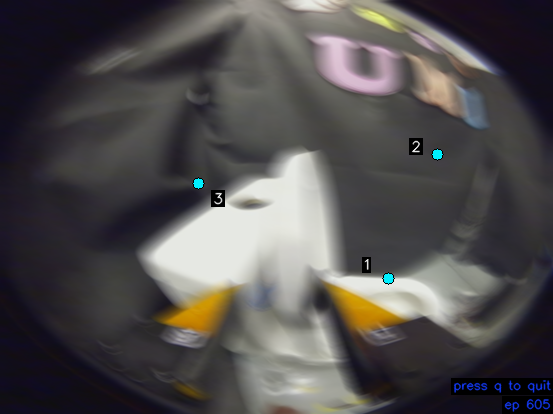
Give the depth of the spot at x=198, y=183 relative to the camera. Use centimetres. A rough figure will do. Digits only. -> 42
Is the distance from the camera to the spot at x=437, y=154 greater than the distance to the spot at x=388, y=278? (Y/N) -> Y
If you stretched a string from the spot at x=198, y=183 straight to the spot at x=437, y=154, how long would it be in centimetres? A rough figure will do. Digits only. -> 86
